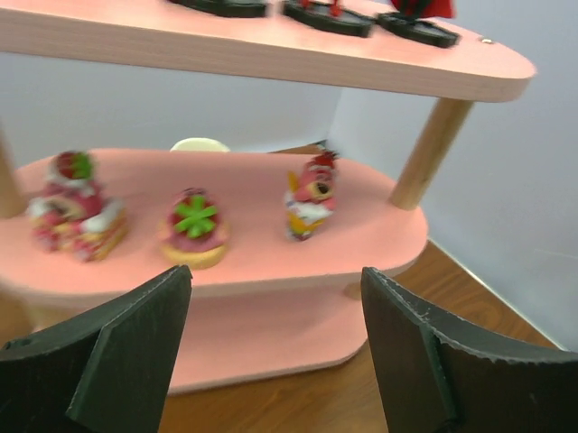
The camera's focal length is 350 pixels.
farther from camera (point column 293, row 137 vs point column 189, row 32): point column 293, row 137
sensor-to-point column 89, row 307 distance: 0.236 m
point column 4, row 222 depth estimate: 0.256 m
